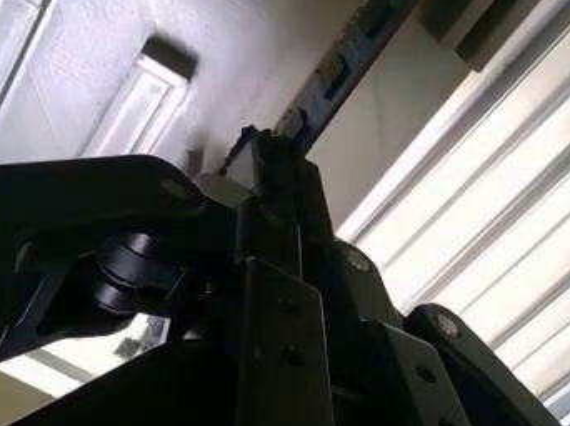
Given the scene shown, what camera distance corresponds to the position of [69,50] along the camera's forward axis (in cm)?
19.6

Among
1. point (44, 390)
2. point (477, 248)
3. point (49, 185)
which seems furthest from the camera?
point (44, 390)

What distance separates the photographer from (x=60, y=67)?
0.199 meters

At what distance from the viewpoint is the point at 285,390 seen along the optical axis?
75 mm

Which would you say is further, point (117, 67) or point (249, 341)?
point (117, 67)

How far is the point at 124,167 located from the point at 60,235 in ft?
0.071

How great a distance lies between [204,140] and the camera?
0.699ft

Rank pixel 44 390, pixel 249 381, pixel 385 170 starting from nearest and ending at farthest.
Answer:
pixel 249 381, pixel 385 170, pixel 44 390

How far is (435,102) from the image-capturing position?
21.2 cm

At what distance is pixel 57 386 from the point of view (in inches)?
10.84

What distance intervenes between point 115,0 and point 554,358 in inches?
8.76

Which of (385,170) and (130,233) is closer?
(130,233)

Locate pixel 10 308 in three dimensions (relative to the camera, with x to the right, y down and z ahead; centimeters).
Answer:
(-3.1, 1.1, 7.3)

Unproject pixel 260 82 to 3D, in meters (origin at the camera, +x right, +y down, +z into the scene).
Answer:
(-0.008, -0.041, 0.205)

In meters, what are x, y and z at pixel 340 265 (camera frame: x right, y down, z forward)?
(0.010, 0.009, 0.118)

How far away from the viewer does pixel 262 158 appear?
14.6 cm

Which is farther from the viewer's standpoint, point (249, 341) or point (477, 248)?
point (477, 248)

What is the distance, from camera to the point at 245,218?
11.4 cm

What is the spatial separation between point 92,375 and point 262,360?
0.218 meters

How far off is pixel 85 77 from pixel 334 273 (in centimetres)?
12.2

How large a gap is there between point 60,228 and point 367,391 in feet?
0.157

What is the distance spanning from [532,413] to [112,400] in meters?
0.063

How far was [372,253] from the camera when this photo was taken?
0.249m
